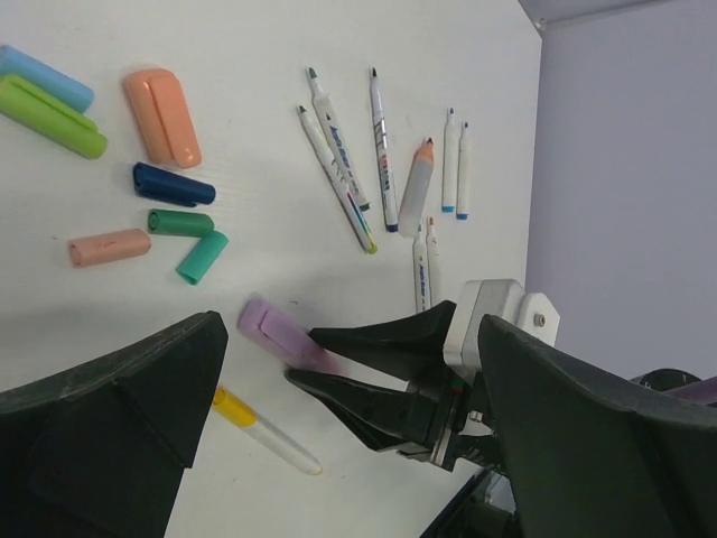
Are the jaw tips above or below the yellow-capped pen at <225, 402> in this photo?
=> Above.
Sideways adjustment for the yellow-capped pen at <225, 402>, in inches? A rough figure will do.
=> Left: 3 inches.
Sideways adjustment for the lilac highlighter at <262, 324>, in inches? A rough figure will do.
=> Left: 2 inches.
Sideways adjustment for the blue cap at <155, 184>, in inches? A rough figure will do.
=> Left: 4 inches.
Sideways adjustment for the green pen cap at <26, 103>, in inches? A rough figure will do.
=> Left: 5 inches.
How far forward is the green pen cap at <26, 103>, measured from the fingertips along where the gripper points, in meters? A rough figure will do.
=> About 0.07 meters.
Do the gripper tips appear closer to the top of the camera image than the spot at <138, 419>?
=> Yes.
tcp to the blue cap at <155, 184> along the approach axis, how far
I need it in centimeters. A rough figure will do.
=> About 8 centimeters.
